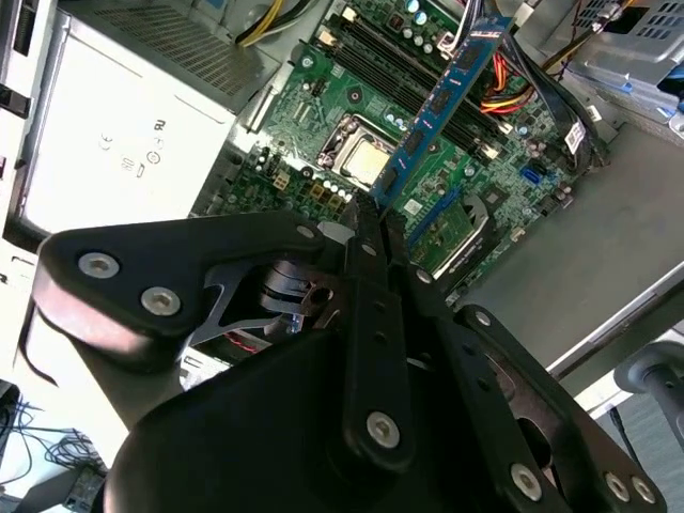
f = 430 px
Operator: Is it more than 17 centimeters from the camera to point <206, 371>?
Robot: Yes.
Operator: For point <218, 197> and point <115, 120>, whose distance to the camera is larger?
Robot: point <218, 197>
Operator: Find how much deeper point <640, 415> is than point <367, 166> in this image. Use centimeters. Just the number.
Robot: 160.1
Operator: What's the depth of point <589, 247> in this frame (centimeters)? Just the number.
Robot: 31.0
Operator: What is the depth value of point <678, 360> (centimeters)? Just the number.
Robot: 47.0
